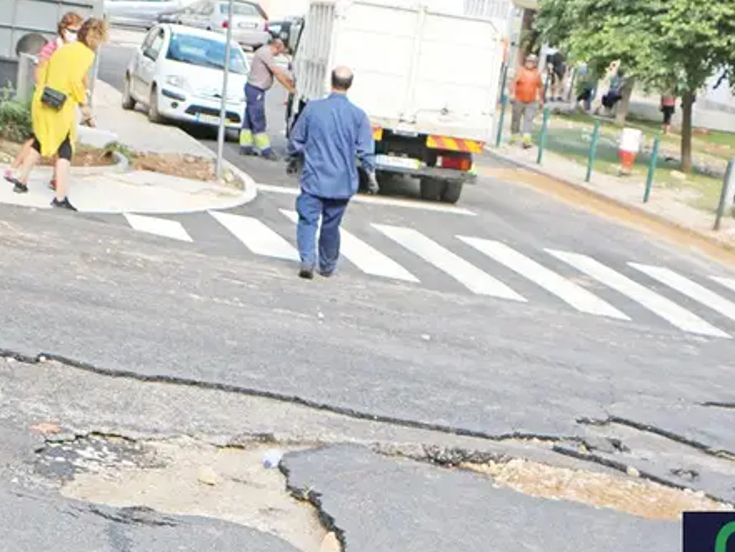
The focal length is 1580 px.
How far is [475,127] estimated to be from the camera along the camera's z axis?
19.9m

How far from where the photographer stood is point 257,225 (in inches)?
596

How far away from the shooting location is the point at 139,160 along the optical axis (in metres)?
18.4

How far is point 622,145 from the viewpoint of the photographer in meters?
25.4

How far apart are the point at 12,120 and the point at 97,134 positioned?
117 centimetres

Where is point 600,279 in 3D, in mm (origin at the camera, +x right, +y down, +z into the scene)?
(2303, 33, 15626)

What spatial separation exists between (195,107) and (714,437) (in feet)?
48.9

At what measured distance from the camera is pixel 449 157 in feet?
64.9

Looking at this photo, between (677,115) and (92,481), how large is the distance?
37511mm

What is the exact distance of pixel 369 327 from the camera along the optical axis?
11.1 m

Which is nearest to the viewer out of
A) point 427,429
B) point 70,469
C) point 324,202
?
point 70,469

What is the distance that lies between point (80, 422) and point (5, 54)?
1464 cm

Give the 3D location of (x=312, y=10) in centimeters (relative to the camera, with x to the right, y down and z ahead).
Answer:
(-75, -359, 2145)

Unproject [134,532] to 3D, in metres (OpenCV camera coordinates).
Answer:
(-0.89, 0.98, 6.05)

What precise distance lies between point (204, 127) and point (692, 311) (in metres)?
11.5

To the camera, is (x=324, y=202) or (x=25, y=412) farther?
(x=324, y=202)

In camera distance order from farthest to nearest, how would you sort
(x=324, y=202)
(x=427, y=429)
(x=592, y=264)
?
(x=592, y=264)
(x=324, y=202)
(x=427, y=429)

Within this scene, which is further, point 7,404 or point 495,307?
point 495,307

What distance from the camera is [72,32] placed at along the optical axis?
1545 cm

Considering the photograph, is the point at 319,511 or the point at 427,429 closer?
the point at 319,511

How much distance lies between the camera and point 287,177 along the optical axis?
64.6ft

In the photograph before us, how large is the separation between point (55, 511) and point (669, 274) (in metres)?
11.5

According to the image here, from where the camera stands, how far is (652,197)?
2363 cm
